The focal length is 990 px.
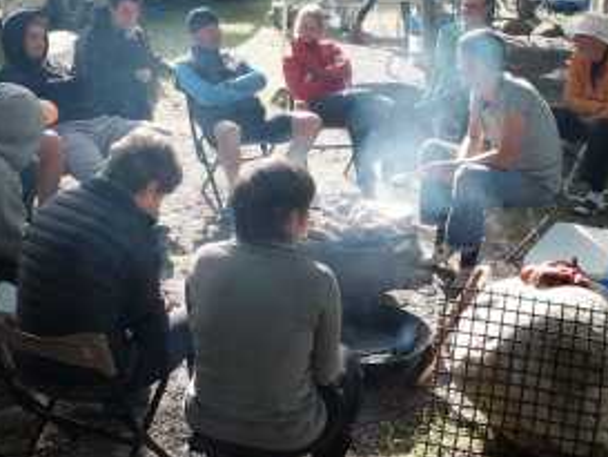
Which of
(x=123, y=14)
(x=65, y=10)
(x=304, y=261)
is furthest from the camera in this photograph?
(x=65, y=10)

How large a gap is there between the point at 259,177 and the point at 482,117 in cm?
281

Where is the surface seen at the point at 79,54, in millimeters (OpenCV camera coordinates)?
(-1465, -1130, 6465)

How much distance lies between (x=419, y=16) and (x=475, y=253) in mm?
5888

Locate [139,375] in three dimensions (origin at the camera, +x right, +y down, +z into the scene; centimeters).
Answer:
(-57, 50, 339)

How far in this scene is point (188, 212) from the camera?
641 centimetres

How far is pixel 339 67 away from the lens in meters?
6.98

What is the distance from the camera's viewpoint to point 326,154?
7707 mm

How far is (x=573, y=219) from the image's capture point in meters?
6.39

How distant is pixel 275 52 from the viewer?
1161 cm

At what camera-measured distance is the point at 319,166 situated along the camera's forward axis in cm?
742

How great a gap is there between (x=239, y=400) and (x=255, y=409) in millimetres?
54

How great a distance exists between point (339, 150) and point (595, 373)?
169 inches

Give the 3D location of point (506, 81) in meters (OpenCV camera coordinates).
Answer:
(1.07, -0.77, 5.24)

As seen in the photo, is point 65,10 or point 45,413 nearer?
point 45,413

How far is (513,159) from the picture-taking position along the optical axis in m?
5.25

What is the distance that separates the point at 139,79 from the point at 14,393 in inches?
139

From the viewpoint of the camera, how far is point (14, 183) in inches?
150

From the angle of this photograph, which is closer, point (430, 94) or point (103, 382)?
point (103, 382)

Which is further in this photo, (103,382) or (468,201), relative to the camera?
(468,201)

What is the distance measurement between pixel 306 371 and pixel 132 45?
4137 millimetres

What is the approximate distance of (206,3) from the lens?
15.7 meters

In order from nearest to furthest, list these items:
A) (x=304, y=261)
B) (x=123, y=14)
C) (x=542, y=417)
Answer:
(x=304, y=261)
(x=542, y=417)
(x=123, y=14)
